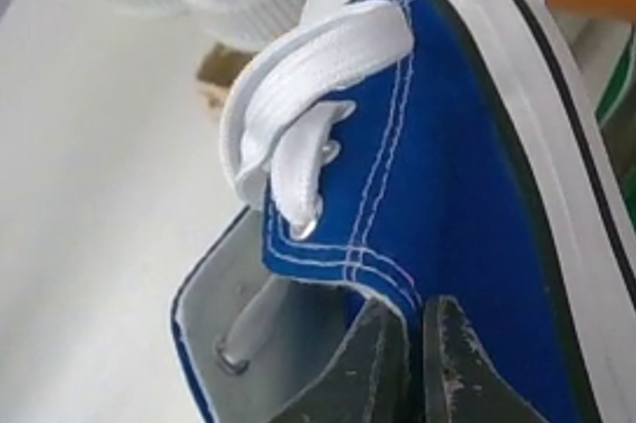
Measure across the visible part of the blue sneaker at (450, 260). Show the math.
Real span ≈ 8.9 cm
Opposite edges: (188, 365), (618, 194)
Span in pixels = sqrt((618 - 188)^2 + (365 - 194)^2) = 463 px
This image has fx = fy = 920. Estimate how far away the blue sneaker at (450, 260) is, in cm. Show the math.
Depth = focal length * real span / span in pixels = 920 * 8.9 / 463 = 17.7 cm
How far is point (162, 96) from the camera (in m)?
0.694
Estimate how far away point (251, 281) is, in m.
0.185
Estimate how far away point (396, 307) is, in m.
0.132
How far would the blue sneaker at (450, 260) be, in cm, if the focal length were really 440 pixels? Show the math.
Depth = focal length * real span / span in pixels = 440 * 8.9 / 463 = 8.5 cm
